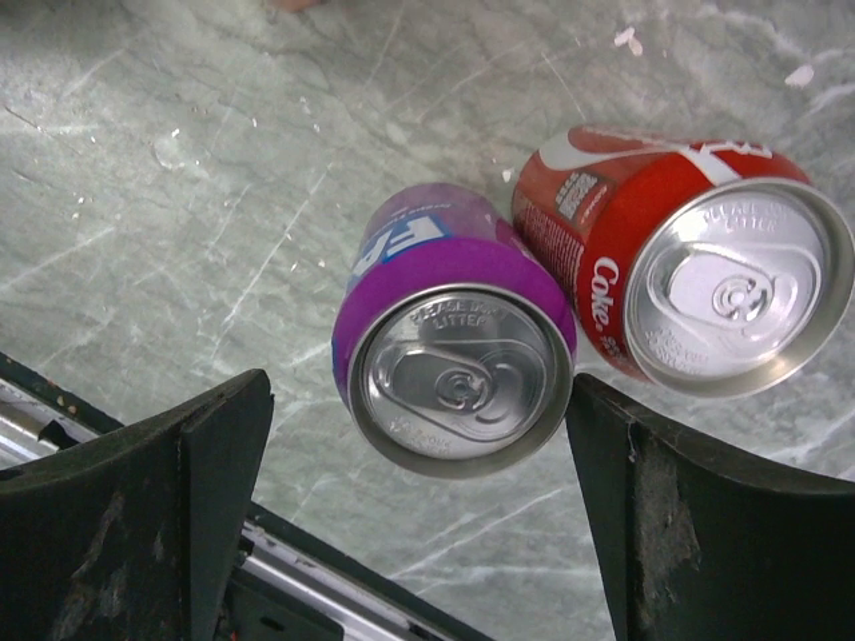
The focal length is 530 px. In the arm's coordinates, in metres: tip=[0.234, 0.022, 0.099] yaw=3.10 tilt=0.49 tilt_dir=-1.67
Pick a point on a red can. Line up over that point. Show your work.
Red can: at (702, 261)
Spot straight below the gripper: (426, 376)
Error right in the picture: about 0.060 m
Error up in the picture: about 0.041 m
Picture right, in the arm's axes = (cos(yaw), sin(yaw)) = (cos(3.10), sin(3.10)) = (-0.999, 0.042)
Picture up, in the arm's axes = (-sin(yaw), cos(yaw)) = (-0.042, -0.999)
Move = error right * picture right + error up * picture up = 0.060 * (-0.999, 0.042) + 0.041 * (-0.042, -0.999) = (-0.062, -0.038) m
New position = tip + move = (0.234, 0.022) + (-0.062, -0.038) = (0.172, -0.016) m
Distance to move = sqrt((-0.062)^2 + (-0.038)^2) = 0.073 m
Lined up before moving (within 0.02 m)? 0.073 >= 0.02, so no
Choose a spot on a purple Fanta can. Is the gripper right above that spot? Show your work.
Purple Fanta can: at (456, 330)
Spot straight below the gripper: (426, 376)
Error right in the picture: about 0.006 m
Error up in the picture: about 0.024 m
Picture right, in the arm's axes = (cos(yaw), sin(yaw)) = (cos(3.10), sin(3.10)) = (-0.999, 0.042)
Picture up, in the arm's axes = (-sin(yaw), cos(yaw)) = (-0.042, -0.999)
Move = error right * picture right + error up * picture up = 0.006 * (-0.999, 0.042) + 0.024 * (-0.042, -0.999) = (-0.007, -0.024) m
New position = tip + move = (0.234, 0.022) + (-0.007, -0.024) = (0.227, -0.002) m
Distance to move = sqrt((-0.007)^2 + (-0.024)^2) = 0.025 m
Lined up (within 0.02 m)? 0.025 >= 0.02, so no
